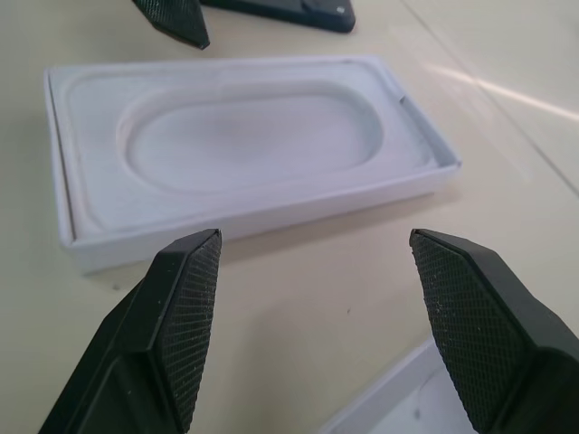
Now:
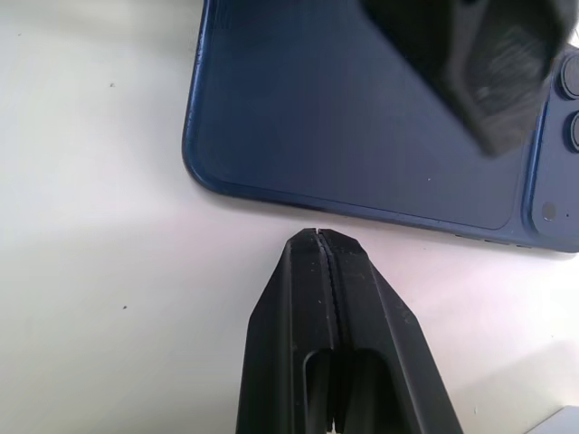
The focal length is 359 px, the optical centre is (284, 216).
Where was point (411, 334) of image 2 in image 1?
on the gripper
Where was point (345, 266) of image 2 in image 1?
on the gripper
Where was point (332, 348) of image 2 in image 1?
on the gripper
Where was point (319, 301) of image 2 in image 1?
on the gripper
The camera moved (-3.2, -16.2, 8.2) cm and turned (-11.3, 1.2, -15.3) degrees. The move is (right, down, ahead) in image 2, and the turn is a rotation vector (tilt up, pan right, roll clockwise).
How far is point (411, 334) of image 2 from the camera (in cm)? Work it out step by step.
Same point in image 1: it moves with the camera, so can't triangulate
Estimated depth ≈ 6.2 cm
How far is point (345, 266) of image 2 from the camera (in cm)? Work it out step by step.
Same point in image 1: it moves with the camera, so can't triangulate
Estimated depth ≈ 7.1 cm
